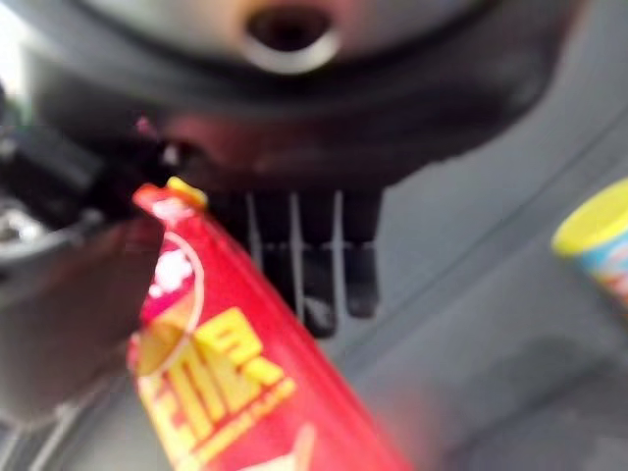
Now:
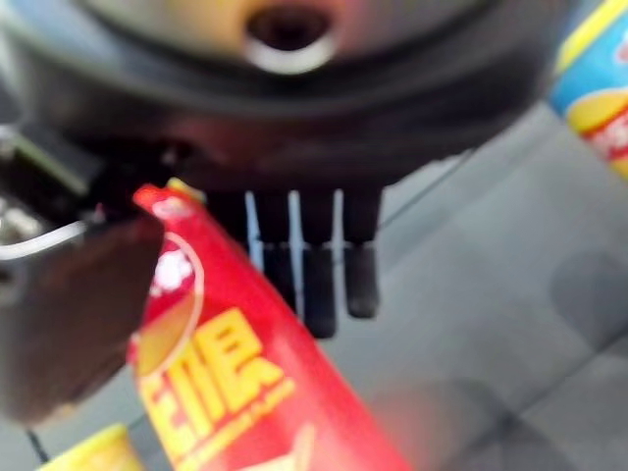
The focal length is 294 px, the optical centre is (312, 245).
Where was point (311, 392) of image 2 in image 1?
moved
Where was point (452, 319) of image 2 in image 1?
[529, 354]
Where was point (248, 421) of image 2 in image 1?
moved
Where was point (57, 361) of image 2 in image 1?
on the gripper
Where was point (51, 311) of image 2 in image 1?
on the gripper
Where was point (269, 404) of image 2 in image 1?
moved
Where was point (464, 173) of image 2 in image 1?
[531, 240]
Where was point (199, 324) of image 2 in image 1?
moved
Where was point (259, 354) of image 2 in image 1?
moved
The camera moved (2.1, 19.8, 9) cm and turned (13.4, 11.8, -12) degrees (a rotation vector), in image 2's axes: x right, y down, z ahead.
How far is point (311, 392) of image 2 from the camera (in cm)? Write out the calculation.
Match in image 1: it moved, so can't triangulate
Estimated depth ≈ 8.0 cm
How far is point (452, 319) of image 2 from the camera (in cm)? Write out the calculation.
Match in image 1: (529, 354)
Lens distortion: small
Without the rotation = (529, 354) rotated by (-13.4, -11.8, 12) degrees = (435, 461)
Shift in y = 461 - 319 = 142 px
Pixels from centre = 461 - 245 = 216 px
Depth = (focal length · move down - pixels from centre · move ahead) / shift = (294 · 19.8 - 216 · 9) / 142 = (5821.2 - 1944) / 142 = 3877.2 / 142 = 27.3 cm
